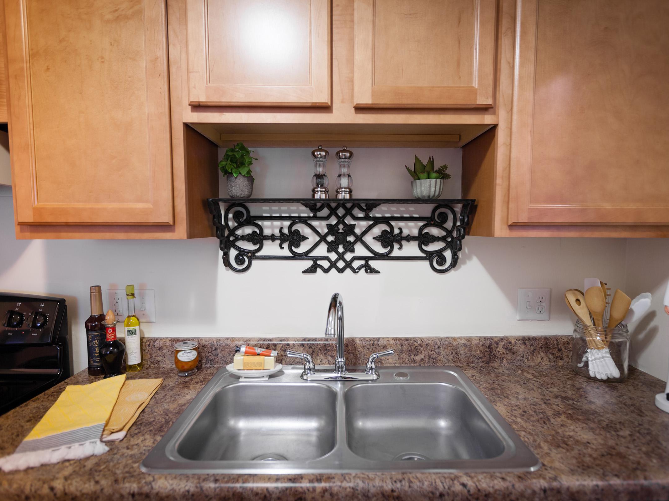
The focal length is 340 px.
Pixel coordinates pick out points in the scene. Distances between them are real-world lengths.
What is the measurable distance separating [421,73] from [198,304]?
108 centimetres

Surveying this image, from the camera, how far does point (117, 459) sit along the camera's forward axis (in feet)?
2.55

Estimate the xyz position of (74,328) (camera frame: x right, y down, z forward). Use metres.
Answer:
(-0.98, 0.30, 1.33)

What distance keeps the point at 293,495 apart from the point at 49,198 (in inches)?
38.8

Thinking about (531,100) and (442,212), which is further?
(442,212)

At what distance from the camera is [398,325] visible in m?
1.30

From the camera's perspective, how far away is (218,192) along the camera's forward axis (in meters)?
1.27

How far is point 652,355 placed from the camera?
3.69 feet

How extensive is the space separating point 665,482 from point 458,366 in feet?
2.03

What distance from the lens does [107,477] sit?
72 centimetres

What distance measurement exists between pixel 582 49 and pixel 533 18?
16 cm

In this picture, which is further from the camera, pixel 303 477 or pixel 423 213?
pixel 423 213

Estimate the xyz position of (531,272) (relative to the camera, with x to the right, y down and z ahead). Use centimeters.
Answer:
(75, 8, 128)

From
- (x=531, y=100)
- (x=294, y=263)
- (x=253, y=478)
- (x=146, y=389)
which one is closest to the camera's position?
(x=253, y=478)

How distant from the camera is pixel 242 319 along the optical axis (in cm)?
131

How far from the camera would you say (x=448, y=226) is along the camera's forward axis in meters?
1.26

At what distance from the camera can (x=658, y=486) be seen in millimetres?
667

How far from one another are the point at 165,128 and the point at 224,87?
20 centimetres

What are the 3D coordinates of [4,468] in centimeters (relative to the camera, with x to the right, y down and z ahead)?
(-69, 46, 74)

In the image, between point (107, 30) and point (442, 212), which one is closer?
point (107, 30)

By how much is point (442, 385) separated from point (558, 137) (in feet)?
2.72

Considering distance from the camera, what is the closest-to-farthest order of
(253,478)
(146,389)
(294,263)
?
(253,478) → (146,389) → (294,263)

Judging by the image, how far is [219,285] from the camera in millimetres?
1301
